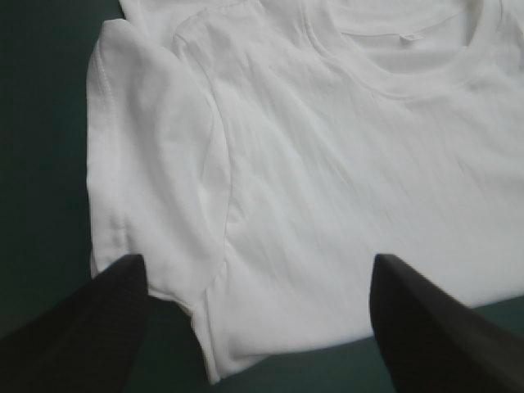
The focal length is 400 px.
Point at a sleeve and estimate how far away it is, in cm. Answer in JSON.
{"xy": [159, 178], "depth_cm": 26.2}
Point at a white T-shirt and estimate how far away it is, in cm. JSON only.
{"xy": [299, 139], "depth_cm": 29.8}
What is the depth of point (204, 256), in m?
0.252
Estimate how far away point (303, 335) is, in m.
0.255
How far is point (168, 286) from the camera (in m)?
0.243
